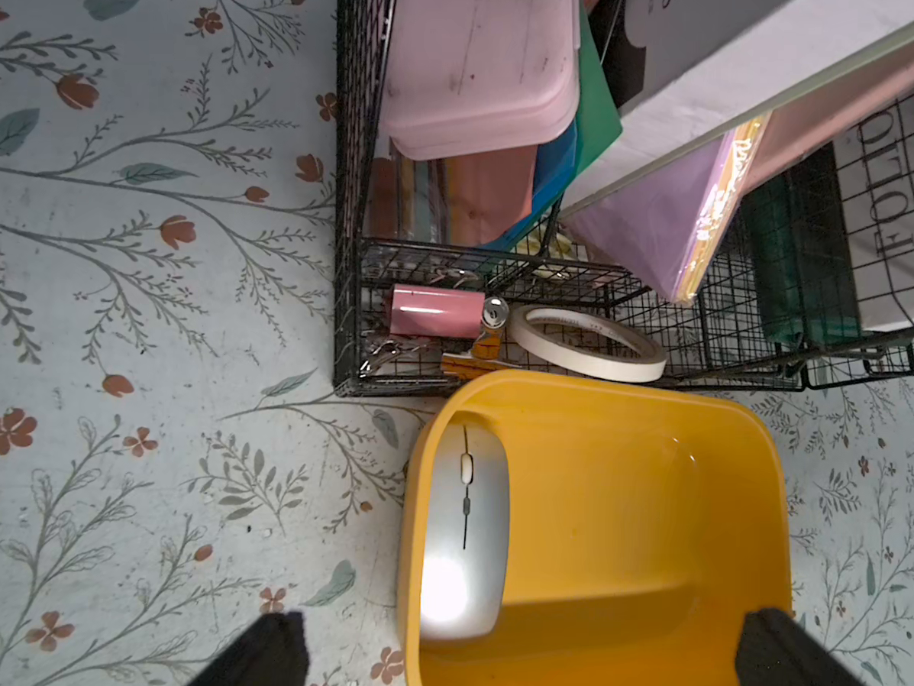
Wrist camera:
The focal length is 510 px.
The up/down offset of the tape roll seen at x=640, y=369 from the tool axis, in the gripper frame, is 5 centimetres down.
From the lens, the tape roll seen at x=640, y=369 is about 27 centimetres away.
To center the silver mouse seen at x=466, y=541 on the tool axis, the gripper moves 2 centimetres to the left and 12 centimetres down.
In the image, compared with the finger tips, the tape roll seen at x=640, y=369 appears higher.
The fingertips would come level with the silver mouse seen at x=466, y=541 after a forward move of 13 centimetres.
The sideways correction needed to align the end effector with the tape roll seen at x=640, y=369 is 7 centimetres to the right.
